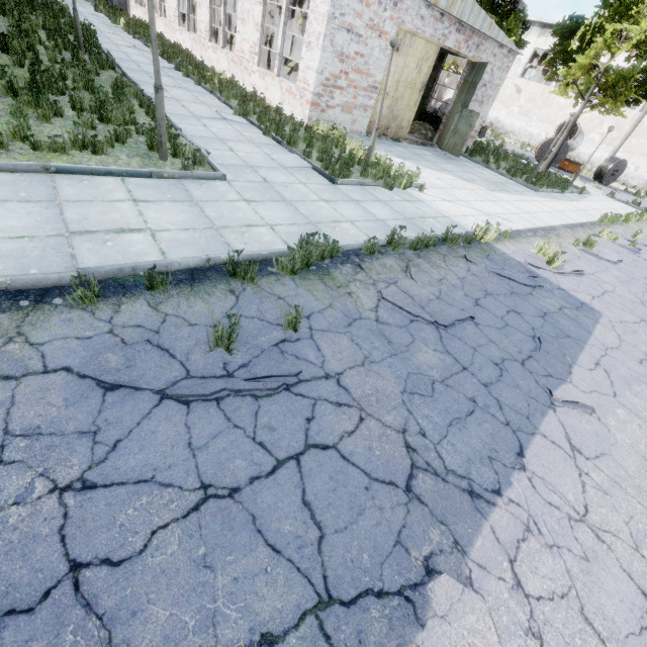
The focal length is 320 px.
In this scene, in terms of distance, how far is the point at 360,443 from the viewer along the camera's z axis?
3111 mm

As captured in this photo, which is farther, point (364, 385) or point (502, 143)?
point (502, 143)

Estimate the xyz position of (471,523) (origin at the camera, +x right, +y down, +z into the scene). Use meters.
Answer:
(1.29, 1.73, 2.81)

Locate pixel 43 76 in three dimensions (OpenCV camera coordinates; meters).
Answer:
(-7.18, -6.35, 8.31)

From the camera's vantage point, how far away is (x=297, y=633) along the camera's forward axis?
2.01 m

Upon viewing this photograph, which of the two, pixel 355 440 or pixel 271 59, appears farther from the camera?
pixel 271 59

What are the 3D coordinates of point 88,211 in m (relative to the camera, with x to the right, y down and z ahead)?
(-3.49, -1.66, 4.80)

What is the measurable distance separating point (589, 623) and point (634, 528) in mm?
1292

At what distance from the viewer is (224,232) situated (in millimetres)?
5410

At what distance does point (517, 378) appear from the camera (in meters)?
4.49

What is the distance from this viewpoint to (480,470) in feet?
10.6

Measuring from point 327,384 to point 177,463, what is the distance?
5.28 ft

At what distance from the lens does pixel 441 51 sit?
20.4 meters

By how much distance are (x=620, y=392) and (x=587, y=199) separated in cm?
1934

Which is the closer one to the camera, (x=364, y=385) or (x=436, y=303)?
(x=364, y=385)

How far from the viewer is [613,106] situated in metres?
17.7

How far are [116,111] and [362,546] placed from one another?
32.7 feet

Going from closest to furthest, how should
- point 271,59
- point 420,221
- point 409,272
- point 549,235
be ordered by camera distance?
1. point 409,272
2. point 420,221
3. point 549,235
4. point 271,59

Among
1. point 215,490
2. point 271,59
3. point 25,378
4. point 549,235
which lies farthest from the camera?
point 271,59

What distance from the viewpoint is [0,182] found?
189 inches

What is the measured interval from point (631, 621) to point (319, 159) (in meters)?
10.8

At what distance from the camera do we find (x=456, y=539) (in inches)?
105

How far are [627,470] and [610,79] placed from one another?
2425 centimetres
